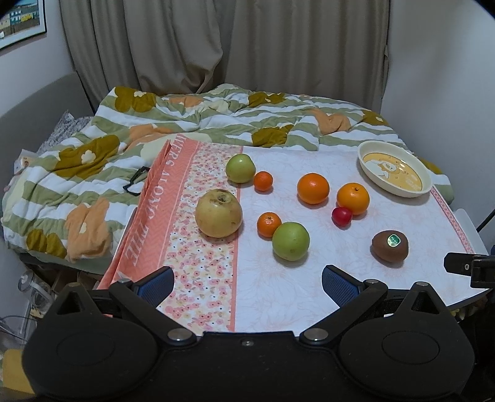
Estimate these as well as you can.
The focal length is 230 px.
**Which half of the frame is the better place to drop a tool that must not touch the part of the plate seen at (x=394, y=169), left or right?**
left

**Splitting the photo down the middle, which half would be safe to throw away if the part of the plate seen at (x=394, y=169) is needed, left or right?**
left

